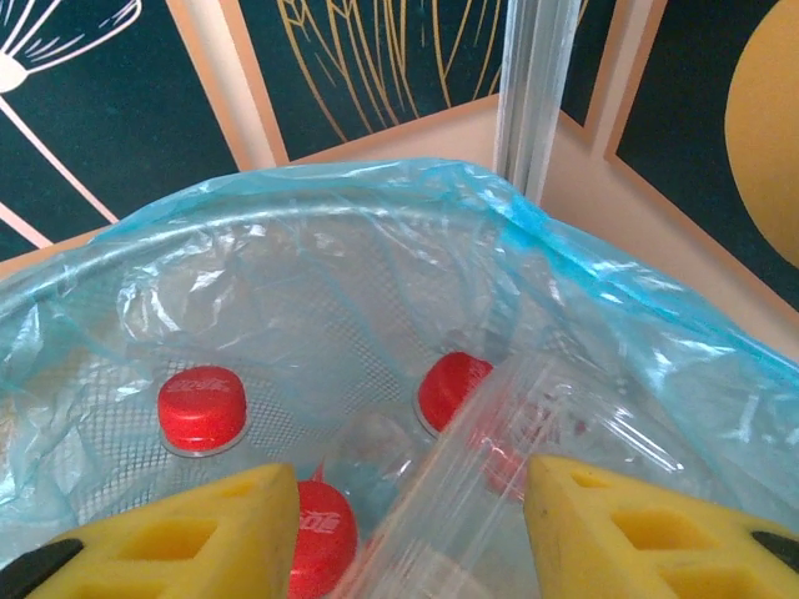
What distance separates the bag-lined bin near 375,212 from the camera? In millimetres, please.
Roughly 153mm from the viewpoint.
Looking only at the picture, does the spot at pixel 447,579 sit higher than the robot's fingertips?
No.
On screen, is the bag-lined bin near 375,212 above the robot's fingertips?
Yes.
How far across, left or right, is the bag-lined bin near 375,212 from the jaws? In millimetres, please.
From here, 10mm to the left.
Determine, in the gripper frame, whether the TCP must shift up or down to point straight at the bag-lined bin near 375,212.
It's up in the gripper's frame.
